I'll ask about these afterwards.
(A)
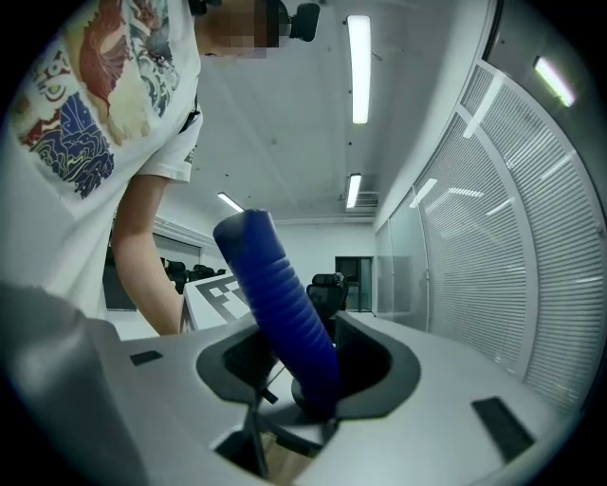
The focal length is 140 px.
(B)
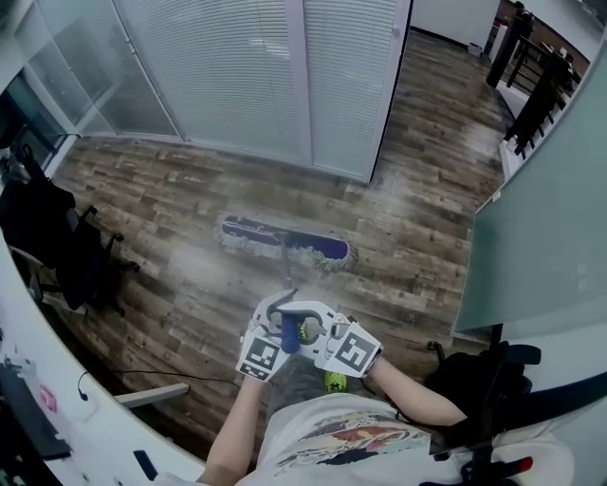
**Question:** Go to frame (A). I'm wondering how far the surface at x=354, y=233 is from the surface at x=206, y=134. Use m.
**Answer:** About 4.68 metres.

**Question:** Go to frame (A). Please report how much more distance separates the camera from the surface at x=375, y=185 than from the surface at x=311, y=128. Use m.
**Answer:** About 1.54 metres.

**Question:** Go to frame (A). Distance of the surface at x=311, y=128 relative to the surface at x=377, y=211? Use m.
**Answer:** About 2.82 metres.

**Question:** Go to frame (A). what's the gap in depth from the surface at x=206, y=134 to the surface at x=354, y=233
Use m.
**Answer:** About 2.47 metres.

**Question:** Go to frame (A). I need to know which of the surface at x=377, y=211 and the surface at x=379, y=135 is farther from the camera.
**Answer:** The surface at x=377, y=211.

